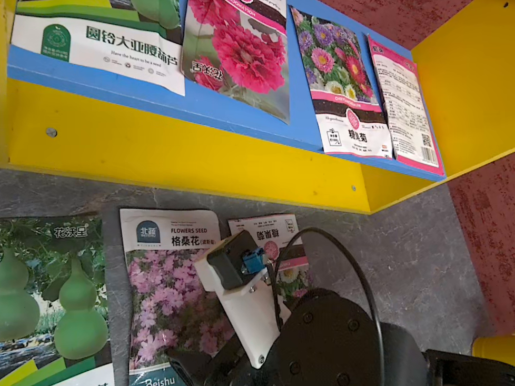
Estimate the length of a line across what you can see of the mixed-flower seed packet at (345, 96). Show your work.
Physical size ≈ 16.7 cm
Edges: (328, 21), (360, 155)
Apparent size = √((360 - 328)² + (155 - 21)²) = 138 px
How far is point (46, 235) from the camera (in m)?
0.321
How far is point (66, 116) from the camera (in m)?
0.357
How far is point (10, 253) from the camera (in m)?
0.301
